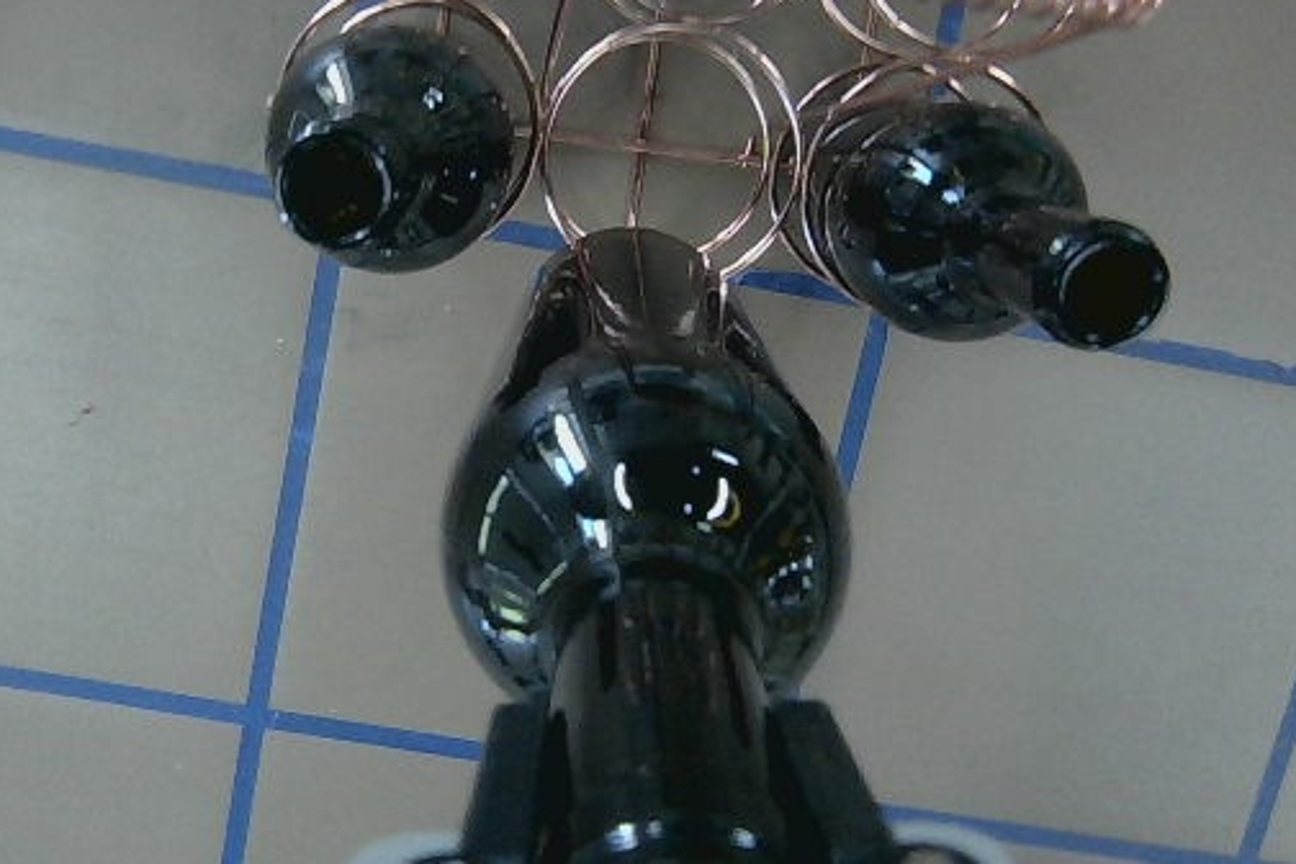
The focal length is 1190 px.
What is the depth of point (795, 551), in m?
0.193
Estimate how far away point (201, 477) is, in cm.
52.2
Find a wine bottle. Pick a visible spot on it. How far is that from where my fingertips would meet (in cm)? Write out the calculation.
Where the fingertips would meet: at (659, 775), depth ~ 16.0 cm
Wine bottle: at (389, 132), depth ~ 25.6 cm
Forward = object depth - fingertip depth = 25.6 - 16.0 = 9.6 cm
Right of the fingertips ~ -5.1 cm
Down from the fingertips ~ -10.2 cm
Distance = sqrt(forward**2 + right**2 + down**2) = sqrt(9.6**2 + (-5.1)**2 + (-10.2)**2) = 14.9 cm
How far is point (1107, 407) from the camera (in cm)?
52.7
